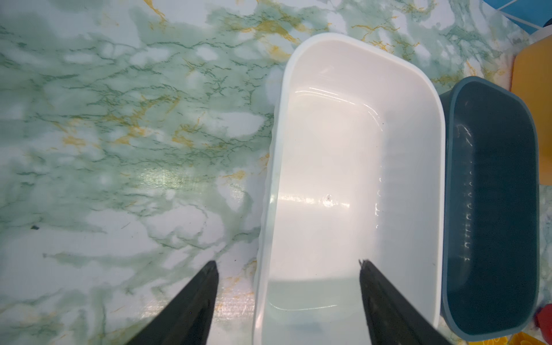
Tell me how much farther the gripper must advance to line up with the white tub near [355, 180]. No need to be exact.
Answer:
0.13 m
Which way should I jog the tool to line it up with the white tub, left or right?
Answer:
right
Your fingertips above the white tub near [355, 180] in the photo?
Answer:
no
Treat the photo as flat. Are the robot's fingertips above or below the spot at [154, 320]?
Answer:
above
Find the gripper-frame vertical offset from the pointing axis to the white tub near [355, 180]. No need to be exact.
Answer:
down: 0.03 m
